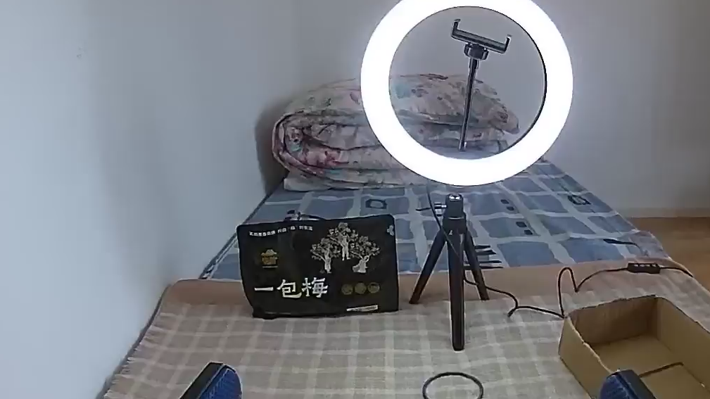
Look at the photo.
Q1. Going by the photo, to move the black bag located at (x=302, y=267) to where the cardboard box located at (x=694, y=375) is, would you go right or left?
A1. Right.

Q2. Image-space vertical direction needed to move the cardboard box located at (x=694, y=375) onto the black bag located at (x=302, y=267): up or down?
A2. Up.

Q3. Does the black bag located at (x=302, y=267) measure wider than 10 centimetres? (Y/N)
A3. Y.

